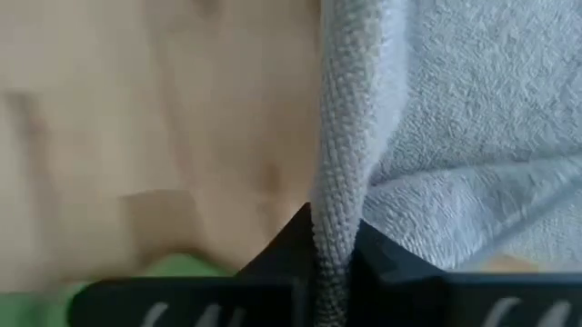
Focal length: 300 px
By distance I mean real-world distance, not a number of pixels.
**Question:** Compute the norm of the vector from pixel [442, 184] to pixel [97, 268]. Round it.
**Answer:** My estimate is 19 centimetres.

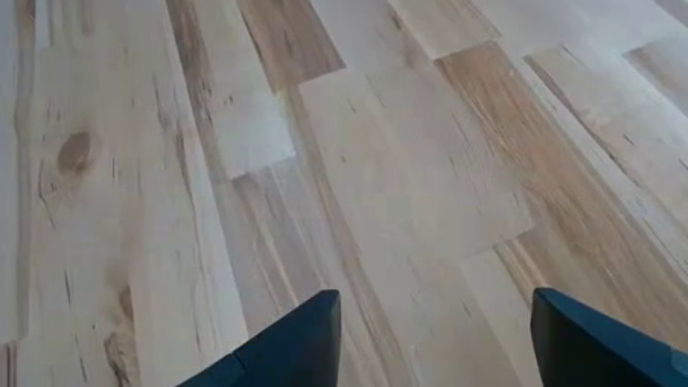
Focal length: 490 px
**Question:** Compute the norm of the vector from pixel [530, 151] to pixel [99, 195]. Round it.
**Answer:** My estimate is 21 centimetres.

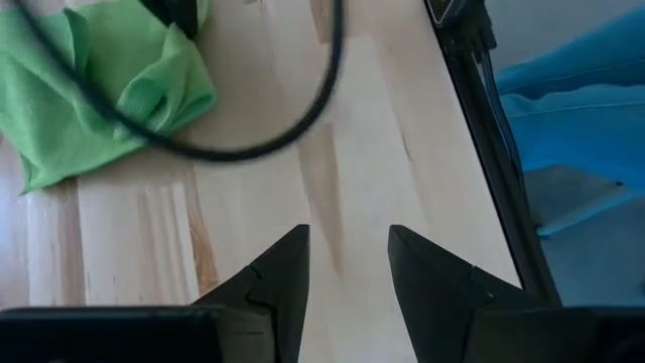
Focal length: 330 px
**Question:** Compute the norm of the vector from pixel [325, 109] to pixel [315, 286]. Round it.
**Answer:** My estimate is 14 centimetres.

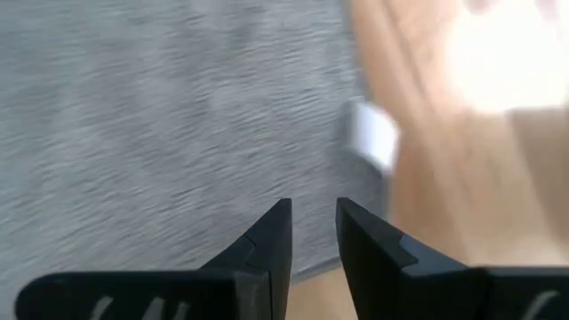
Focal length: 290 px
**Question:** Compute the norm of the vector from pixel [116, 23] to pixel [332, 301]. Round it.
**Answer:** My estimate is 15 centimetres.

